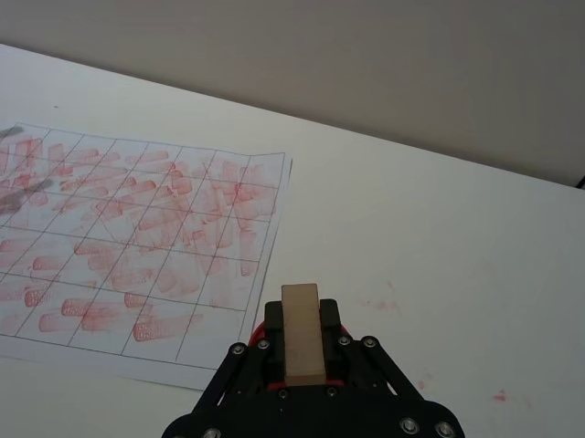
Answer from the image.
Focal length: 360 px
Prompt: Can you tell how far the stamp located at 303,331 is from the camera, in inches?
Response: Roughly 6.0 in from the viewpoint.

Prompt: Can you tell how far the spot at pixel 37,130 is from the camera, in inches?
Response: Roughly 13.3 in from the viewpoint.

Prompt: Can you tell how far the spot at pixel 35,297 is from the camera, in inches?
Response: Roughly 9.4 in from the viewpoint.

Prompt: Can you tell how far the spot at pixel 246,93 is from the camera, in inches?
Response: Roughly 15.2 in from the viewpoint.

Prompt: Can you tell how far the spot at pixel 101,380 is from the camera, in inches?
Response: Roughly 8.1 in from the viewpoint.

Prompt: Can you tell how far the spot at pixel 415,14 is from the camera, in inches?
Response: Roughly 10.6 in from the viewpoint.

